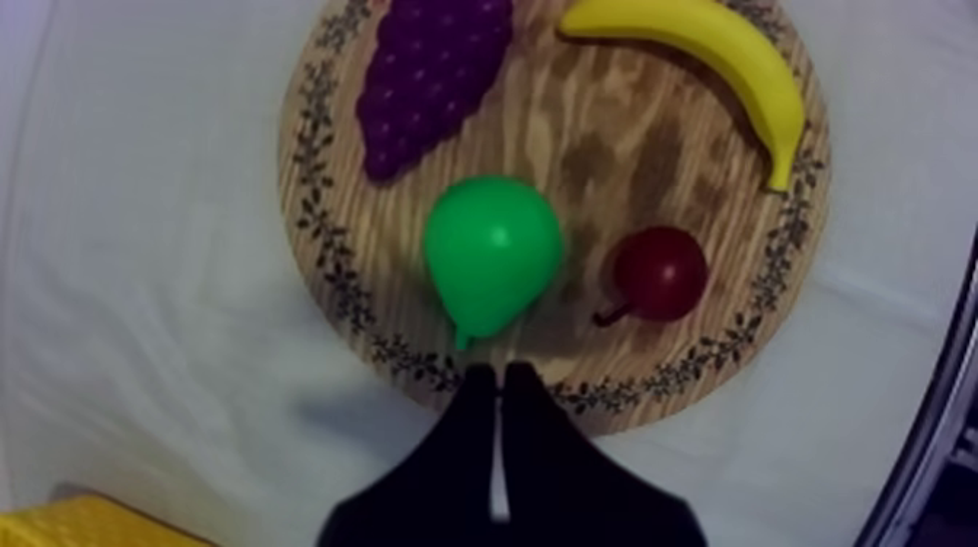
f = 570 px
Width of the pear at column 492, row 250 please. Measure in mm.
To grasp the pear at column 492, row 250, the gripper must open about 68 millimetres.
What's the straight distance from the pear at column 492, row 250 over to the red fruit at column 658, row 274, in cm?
The pear at column 492, row 250 and the red fruit at column 658, row 274 sit about 8.6 centimetres from each other.
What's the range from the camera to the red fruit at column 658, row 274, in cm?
Relative to the camera, the red fruit at column 658, row 274 sits at a depth of 27.6 centimetres.
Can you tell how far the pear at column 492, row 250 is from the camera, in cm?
The pear at column 492, row 250 lies at roughly 26.3 centimetres from the camera.
